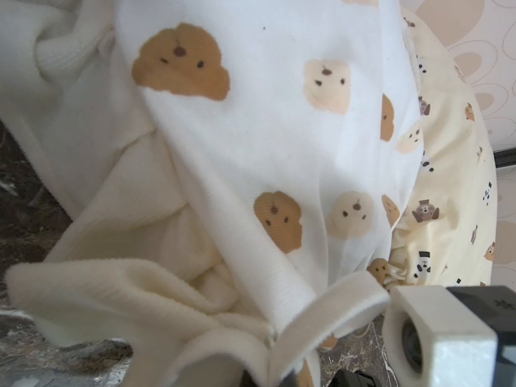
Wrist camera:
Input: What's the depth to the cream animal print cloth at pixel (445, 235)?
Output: about 32.4 cm
